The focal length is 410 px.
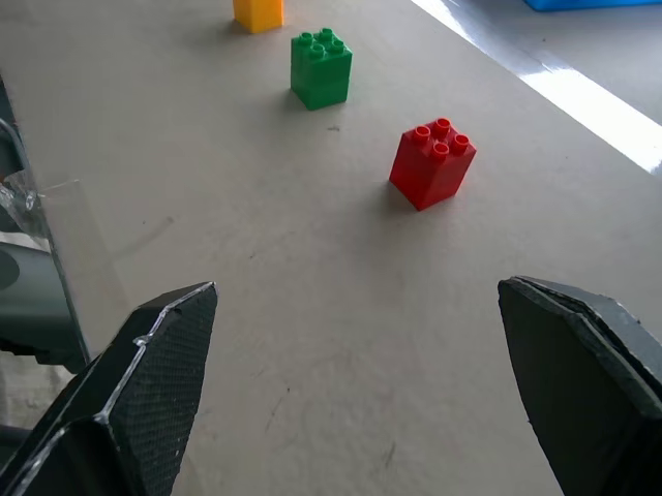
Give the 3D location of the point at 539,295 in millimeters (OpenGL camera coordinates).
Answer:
(44, -9, -84)

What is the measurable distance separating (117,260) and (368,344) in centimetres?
12.9

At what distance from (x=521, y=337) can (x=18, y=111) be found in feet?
1.044

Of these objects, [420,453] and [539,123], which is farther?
[539,123]

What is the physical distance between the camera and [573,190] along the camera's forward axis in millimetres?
253

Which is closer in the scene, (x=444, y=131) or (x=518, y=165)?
(x=444, y=131)

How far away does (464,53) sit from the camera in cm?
35.3

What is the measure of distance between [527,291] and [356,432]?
0.325 ft

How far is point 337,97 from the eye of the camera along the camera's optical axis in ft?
0.947

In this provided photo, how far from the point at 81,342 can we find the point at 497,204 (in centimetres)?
22.9

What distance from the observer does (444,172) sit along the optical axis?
0.219 metres

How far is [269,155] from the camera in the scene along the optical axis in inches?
9.82

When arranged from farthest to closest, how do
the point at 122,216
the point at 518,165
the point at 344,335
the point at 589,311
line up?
the point at 518,165 > the point at 122,216 > the point at 344,335 > the point at 589,311

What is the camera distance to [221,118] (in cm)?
26.8

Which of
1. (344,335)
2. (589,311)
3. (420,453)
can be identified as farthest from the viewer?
(344,335)

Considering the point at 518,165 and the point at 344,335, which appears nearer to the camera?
the point at 344,335

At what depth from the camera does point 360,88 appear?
30.6cm

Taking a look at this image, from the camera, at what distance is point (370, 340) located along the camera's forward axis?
0.591 feet

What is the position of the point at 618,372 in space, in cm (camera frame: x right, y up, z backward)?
(4.4, -1.8, -6.1)

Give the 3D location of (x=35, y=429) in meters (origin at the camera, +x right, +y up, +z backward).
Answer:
(-0.041, -0.025, -0.056)

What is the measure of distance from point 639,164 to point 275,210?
0.820 feet

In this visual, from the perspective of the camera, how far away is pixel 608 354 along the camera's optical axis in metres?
0.064

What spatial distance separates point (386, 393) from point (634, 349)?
4.52 inches
